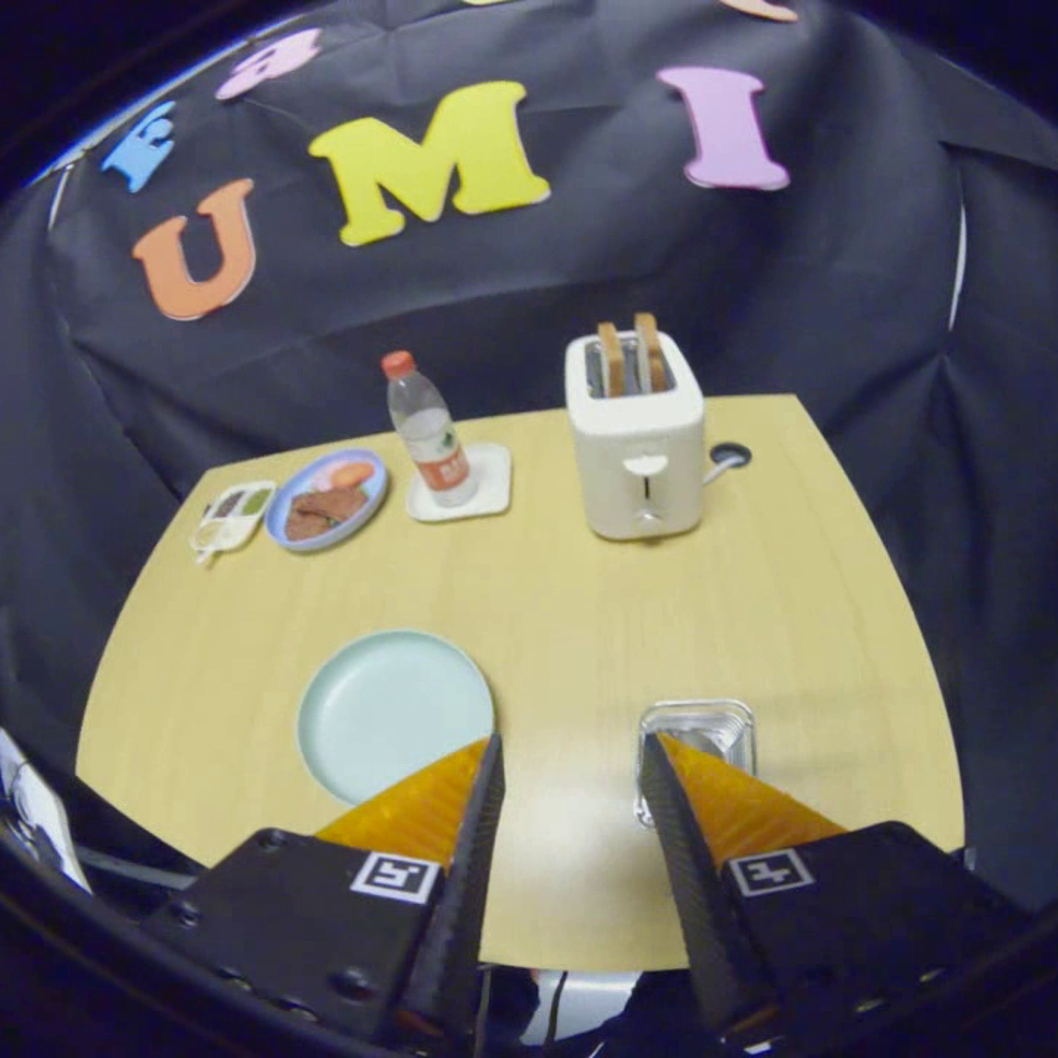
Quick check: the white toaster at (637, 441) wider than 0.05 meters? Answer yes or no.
yes
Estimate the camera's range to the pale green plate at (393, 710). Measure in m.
In camera coordinates, the pale green plate at (393, 710) has a depth of 0.398 meters.
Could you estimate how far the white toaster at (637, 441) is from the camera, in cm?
The range from the camera to the white toaster at (637, 441) is 39.5 centimeters.
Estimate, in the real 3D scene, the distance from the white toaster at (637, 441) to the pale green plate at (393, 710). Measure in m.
The estimated distance from the pale green plate at (393, 710) to the white toaster at (637, 441) is 0.361 meters.
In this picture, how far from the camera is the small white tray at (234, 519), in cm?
In this image, the depth of the small white tray at (234, 519) is roughly 61.1 centimeters.
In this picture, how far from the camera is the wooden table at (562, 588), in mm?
The wooden table at (562, 588) is at a depth of 480 millimeters.
